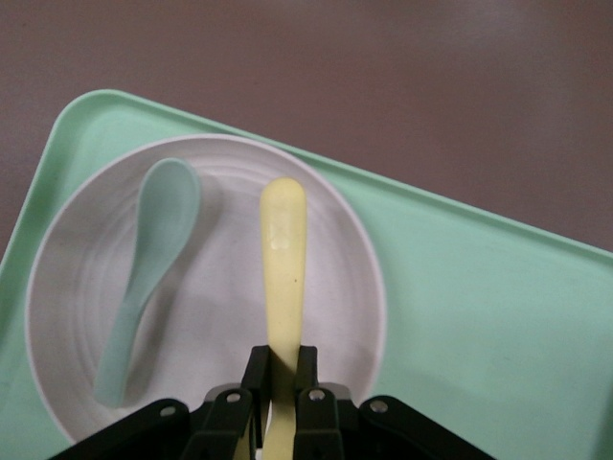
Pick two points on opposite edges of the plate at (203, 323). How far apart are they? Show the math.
True size ≈ 18.0 cm
Opposite edges: (27, 302), (376, 255)
Size in pixels = √((376 − 27)² + (302 − 255)²) = 352 px
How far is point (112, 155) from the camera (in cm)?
22.7
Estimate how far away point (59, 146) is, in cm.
22.2
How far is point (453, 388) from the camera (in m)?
0.21
